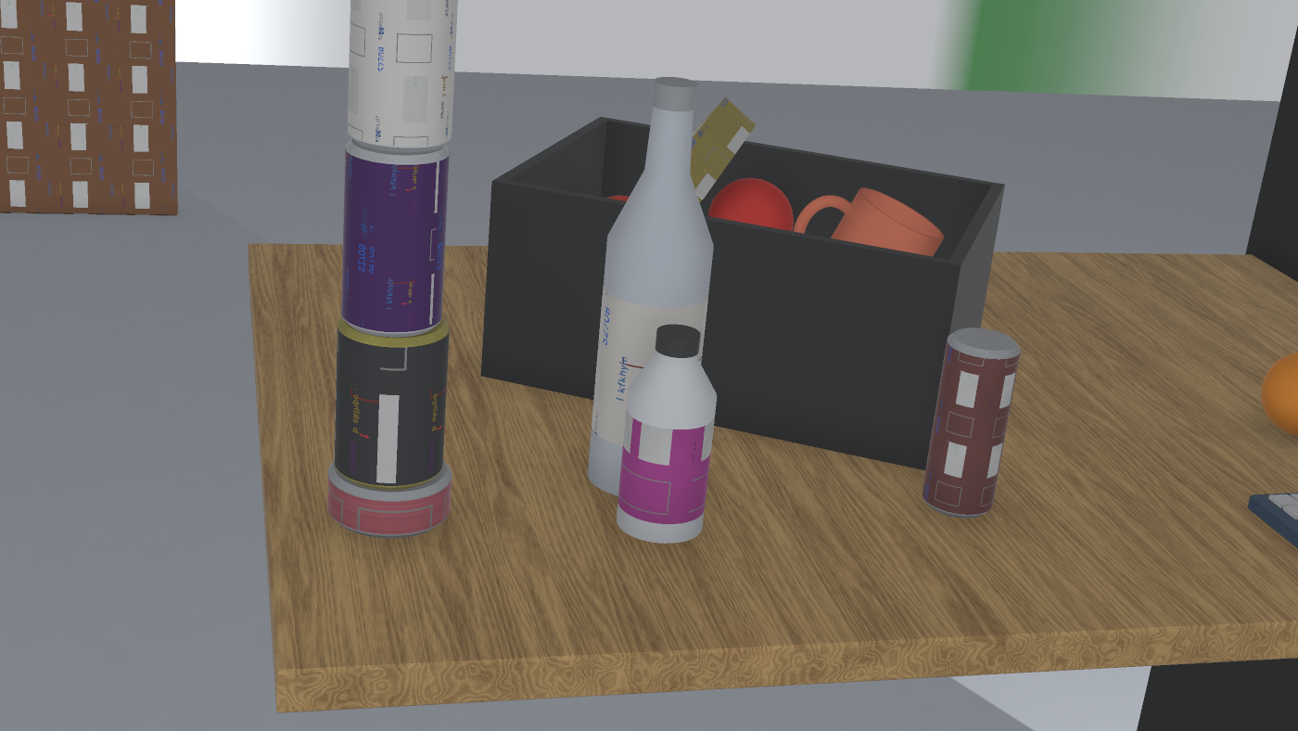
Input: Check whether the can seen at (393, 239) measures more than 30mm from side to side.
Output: Yes
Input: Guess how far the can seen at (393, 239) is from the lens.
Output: Around 1093mm
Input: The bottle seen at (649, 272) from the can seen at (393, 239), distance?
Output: Around 193mm
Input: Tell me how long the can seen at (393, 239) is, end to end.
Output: Around 122mm
